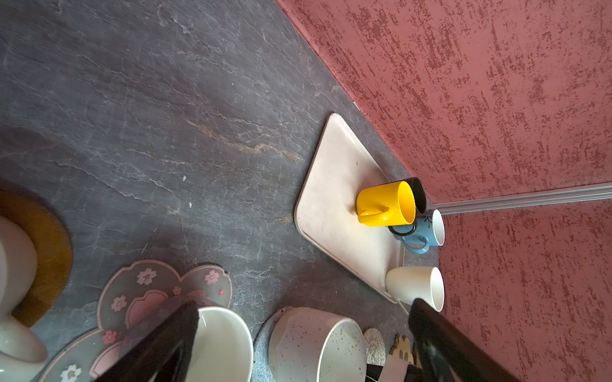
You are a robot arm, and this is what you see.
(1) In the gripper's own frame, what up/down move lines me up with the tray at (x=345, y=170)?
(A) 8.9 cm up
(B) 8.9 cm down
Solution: (B)
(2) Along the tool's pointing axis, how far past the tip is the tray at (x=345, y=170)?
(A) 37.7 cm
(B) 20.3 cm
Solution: (A)
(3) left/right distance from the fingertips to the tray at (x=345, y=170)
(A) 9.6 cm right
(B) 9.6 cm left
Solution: (A)
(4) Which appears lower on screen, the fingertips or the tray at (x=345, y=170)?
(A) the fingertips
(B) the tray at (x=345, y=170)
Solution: (A)
